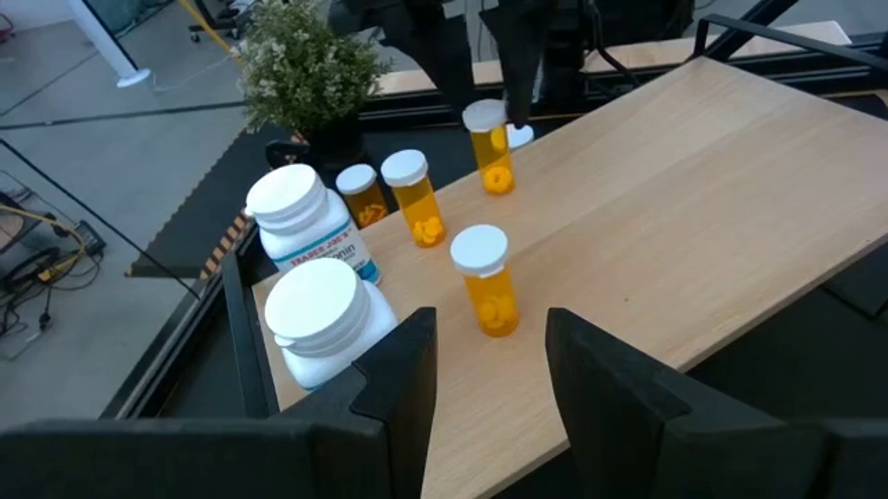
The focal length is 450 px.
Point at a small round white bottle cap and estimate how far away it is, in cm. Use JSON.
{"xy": [479, 247], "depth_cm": 20.3}
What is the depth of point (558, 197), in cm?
30.1
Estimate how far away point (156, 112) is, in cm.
306.6
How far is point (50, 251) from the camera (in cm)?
208.2
